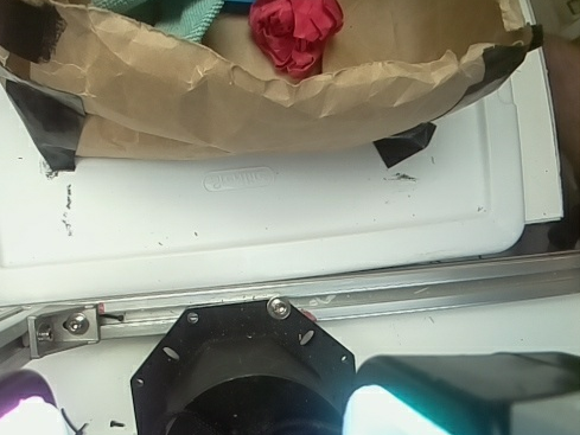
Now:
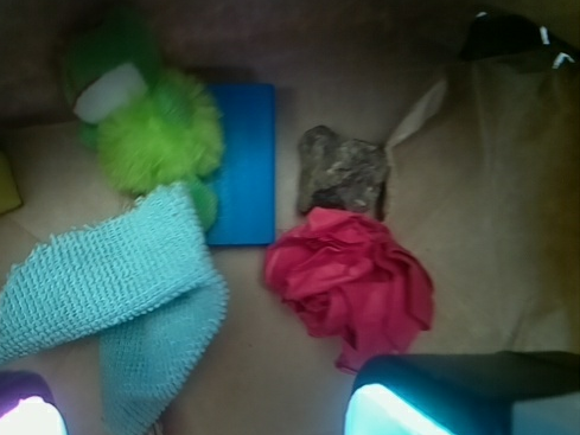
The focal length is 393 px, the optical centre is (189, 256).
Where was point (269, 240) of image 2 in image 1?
[252, 0]
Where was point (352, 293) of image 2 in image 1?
[292, 7]
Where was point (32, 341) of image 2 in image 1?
out of view
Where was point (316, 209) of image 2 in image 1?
out of view
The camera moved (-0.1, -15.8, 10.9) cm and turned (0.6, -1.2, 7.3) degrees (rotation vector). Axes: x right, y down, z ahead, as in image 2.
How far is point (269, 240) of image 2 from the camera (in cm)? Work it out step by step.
Same point in image 1: (252, 0)
Lens distortion: too large to triangulate
Depth by eye ≈ 13.2 cm
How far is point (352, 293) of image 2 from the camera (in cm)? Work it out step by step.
Same point in image 1: (292, 7)
Lens distortion: too large to triangulate
Depth by eye ≈ 10.8 cm
